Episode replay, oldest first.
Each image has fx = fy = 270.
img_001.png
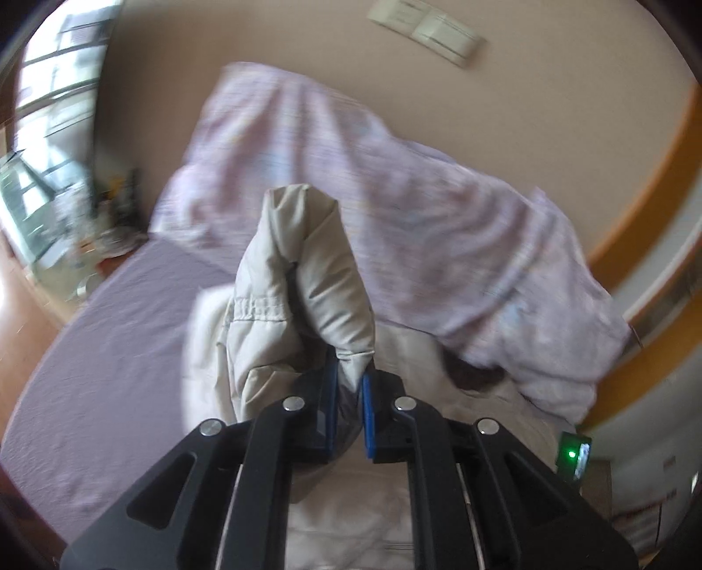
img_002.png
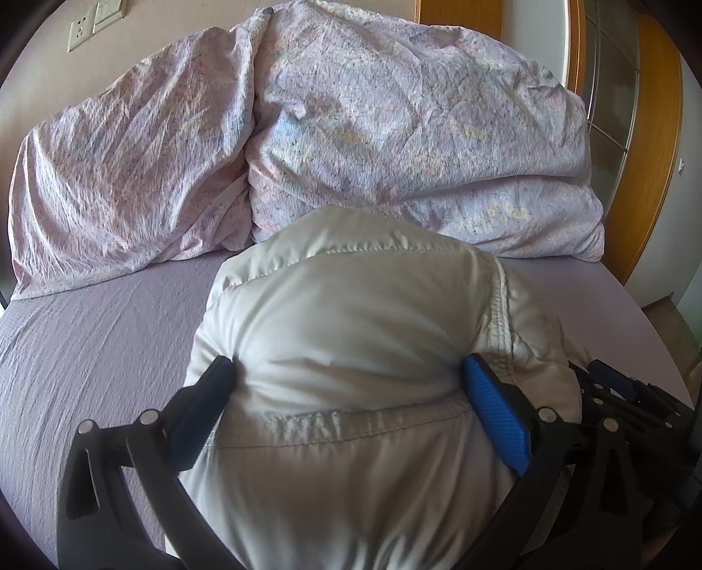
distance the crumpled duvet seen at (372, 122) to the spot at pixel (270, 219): 0.152 metres
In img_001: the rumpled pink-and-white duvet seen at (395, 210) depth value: 0.355 metres
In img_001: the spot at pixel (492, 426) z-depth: 0.062 metres
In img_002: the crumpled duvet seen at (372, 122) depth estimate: 0.252 metres
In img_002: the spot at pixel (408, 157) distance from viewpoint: 0.258 metres
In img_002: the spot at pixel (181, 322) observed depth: 0.214 metres
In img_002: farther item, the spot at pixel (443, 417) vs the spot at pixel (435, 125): The spot at pixel (435, 125)
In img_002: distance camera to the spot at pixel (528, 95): 0.247 metres
